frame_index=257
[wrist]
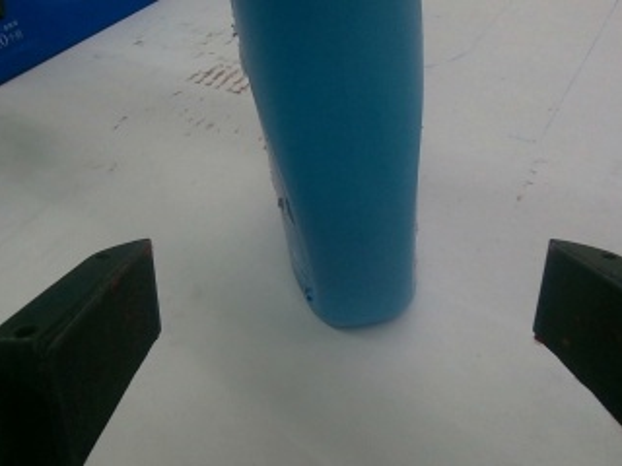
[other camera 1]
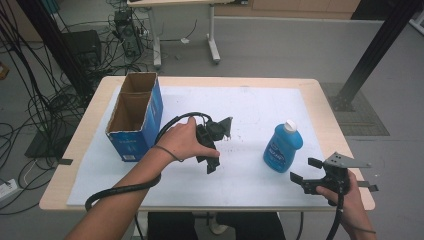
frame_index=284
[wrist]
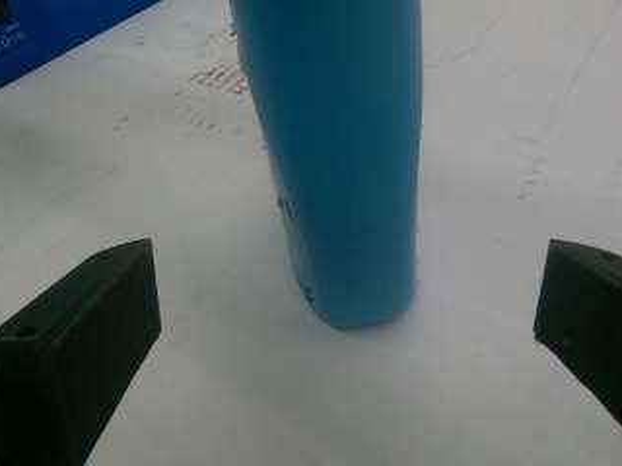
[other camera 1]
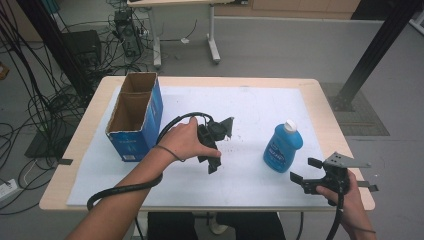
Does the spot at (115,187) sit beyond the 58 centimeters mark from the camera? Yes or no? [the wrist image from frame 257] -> no
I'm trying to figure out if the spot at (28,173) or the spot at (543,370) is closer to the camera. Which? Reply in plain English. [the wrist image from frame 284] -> Of the spot at (28,173) and the spot at (543,370), nearest the camera position is the spot at (543,370).
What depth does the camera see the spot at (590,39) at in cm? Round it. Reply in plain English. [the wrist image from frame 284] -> The camera is separated from the spot at (590,39) by 28 centimeters.
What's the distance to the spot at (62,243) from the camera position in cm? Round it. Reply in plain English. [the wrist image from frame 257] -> The distance from the camera to the spot at (62,243) is 26 centimeters.
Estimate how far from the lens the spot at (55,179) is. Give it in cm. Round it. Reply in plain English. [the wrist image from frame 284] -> The picture puts the spot at (55,179) at a depth of 30 centimeters.
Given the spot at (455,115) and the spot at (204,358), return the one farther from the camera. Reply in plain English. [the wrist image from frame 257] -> In terms of distance to the camera, between the spot at (455,115) and the spot at (204,358) the larger belongs to the spot at (455,115).
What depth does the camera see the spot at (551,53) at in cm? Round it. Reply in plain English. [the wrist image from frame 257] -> The estimated depth of the spot at (551,53) from the camera is 29 centimeters.
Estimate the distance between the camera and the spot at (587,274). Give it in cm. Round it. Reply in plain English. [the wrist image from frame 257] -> The distance between the lens and the spot at (587,274) is 8 centimeters.
